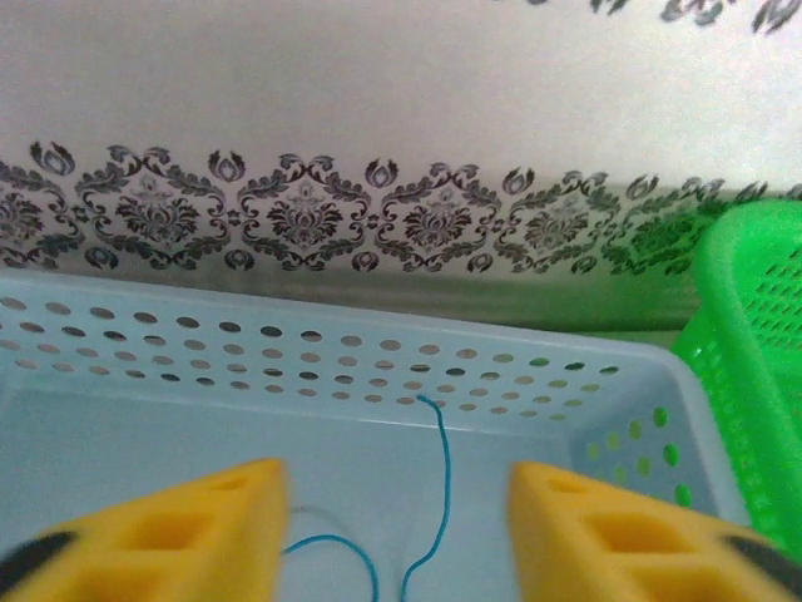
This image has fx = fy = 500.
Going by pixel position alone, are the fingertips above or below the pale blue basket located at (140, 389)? The fingertips appear below the pale blue basket located at (140, 389) in the photo.
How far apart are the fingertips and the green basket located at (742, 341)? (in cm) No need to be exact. About 16 centimetres from the green basket located at (742, 341).
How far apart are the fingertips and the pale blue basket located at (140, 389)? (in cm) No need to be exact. About 17 centimetres from the pale blue basket located at (140, 389).
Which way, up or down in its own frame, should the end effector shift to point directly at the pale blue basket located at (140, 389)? For pointing at the pale blue basket located at (140, 389), the required vertical shift in the tool frame is down.
